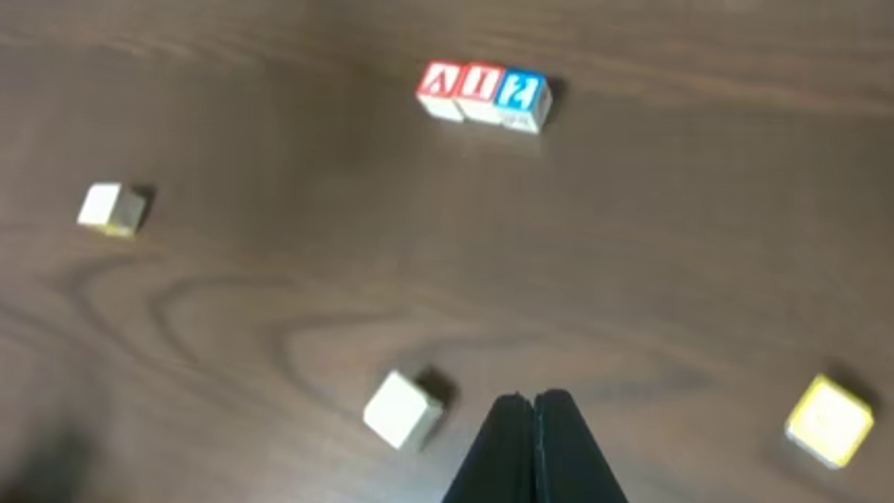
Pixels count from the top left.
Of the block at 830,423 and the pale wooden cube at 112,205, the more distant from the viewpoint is the pale wooden cube.
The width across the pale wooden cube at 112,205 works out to 0.042 metres.
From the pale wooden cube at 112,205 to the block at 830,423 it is 0.514 metres.
